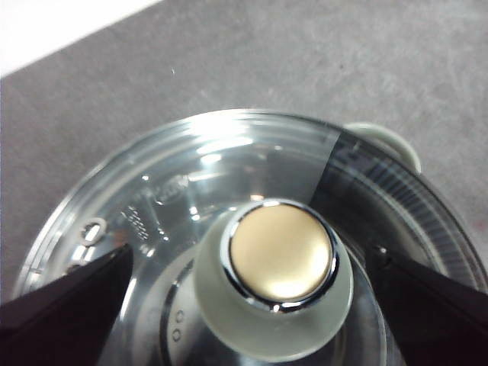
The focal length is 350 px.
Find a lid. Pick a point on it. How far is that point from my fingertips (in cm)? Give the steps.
Where the fingertips would meet: at (249, 253), depth: about 13.3 cm
Lid: at (155, 197), depth: about 22.8 cm
Ahead = object depth - fingertip depth = 22.8 - 13.3 = 9.5 cm
Right of the fingertips: about -6.2 cm
Down from the fingertips: about -1.7 cm
Straight-line distance = sqrt(ahead^2 + right^2 + down^2) = sqrt(9.5^2 + (-6.2)^2 + (-1.7)^2) = 11.5 cm
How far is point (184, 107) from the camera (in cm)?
41.9
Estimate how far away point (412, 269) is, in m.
0.10
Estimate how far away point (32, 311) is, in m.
0.08
